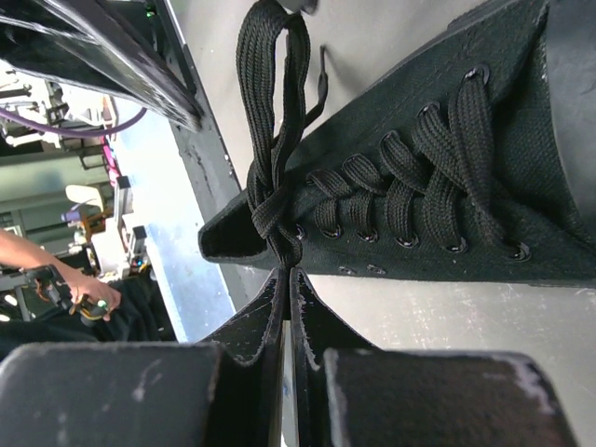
Of the point at <88, 107> and the point at <17, 184>, the shallower in depth is the point at <88, 107>.
Along the camera's viewing axis, the point at <182, 225> is 52.4 centimeters out.
The point at <292, 194> lies at roughly 14.5 centimeters from the camera.
The camera's distance to the point at <517, 350> comes out to 15.2 centimeters.
Looking through the camera, the point at <162, 23> is about 37.5 centimeters away.
The camera sees the point at <229, 327> at a depth of 8.8 centimeters.
